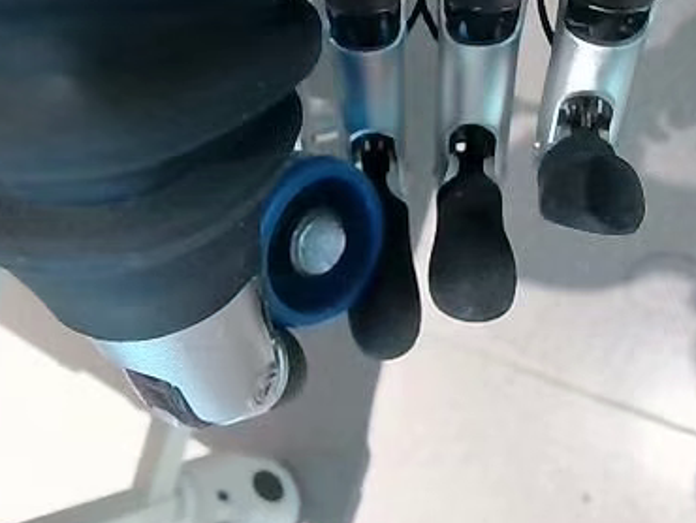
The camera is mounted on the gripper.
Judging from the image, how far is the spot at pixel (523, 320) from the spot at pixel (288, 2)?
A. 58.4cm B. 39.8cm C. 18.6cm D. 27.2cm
A

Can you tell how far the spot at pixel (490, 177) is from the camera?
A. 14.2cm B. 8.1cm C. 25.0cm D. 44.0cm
A

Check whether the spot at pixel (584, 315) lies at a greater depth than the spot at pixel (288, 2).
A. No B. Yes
B

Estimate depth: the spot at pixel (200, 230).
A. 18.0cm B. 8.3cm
B

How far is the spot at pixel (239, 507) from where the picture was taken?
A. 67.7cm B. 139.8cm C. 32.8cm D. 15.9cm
A

